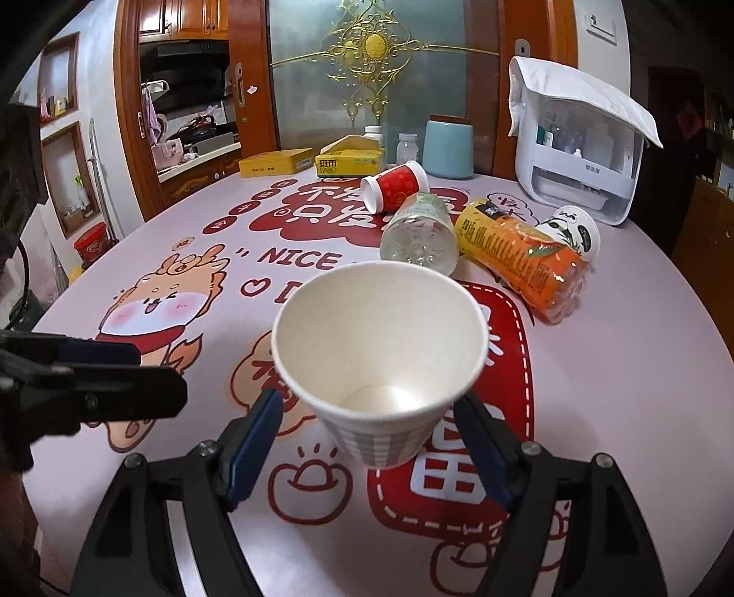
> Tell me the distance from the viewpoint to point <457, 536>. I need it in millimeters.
102
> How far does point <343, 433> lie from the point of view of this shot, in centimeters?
8.9
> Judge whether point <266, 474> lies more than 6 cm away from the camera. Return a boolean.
true
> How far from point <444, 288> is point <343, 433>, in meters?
0.067
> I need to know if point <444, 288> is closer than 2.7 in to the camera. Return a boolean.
false
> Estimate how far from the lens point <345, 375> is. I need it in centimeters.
14.0
